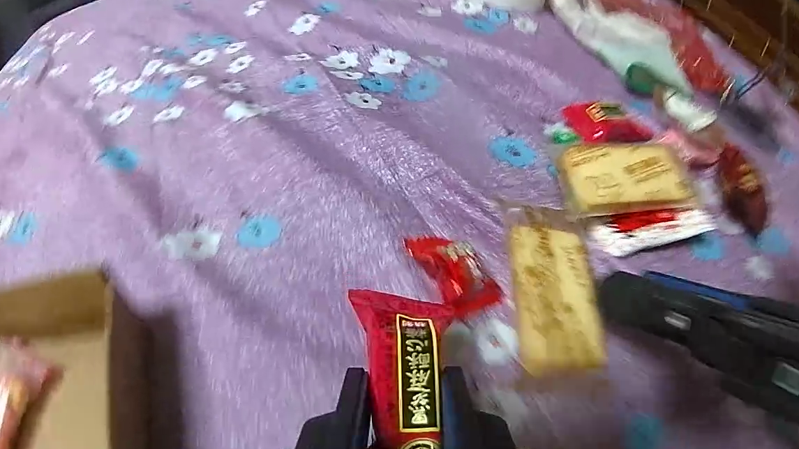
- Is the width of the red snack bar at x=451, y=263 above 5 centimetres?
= Nope.
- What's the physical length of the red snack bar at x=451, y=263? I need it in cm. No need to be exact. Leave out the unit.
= 4
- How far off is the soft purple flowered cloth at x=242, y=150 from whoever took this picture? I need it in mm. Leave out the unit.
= 211
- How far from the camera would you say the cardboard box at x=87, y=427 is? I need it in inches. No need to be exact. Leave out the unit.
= 5
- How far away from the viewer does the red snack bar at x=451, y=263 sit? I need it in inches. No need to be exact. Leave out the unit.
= 7
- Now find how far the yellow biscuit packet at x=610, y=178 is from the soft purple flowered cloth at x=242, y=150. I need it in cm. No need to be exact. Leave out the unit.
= 19
